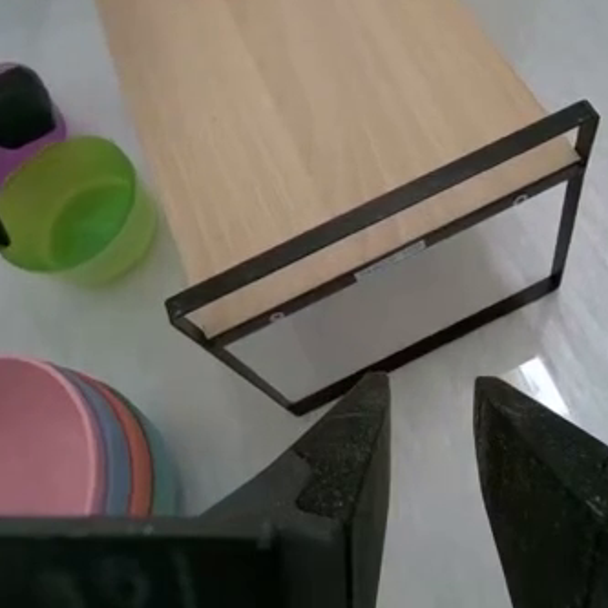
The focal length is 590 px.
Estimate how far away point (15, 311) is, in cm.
49.1
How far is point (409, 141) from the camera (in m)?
0.295
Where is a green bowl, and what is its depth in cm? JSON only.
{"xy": [73, 207], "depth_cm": 51.2}
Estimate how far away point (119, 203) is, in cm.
51.0
